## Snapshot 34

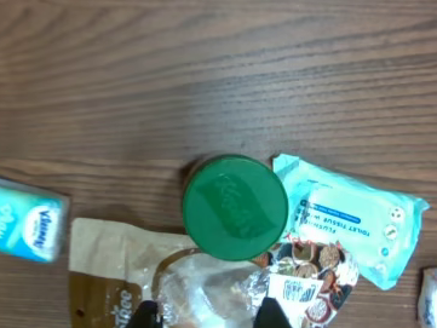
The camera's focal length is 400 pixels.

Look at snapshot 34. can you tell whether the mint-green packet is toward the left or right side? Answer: Left
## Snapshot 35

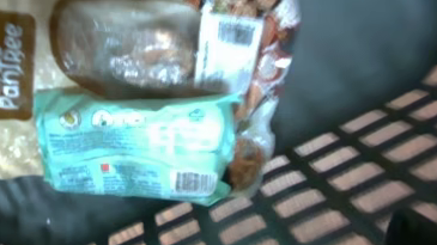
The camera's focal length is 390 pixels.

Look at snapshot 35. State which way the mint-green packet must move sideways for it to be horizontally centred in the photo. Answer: Right
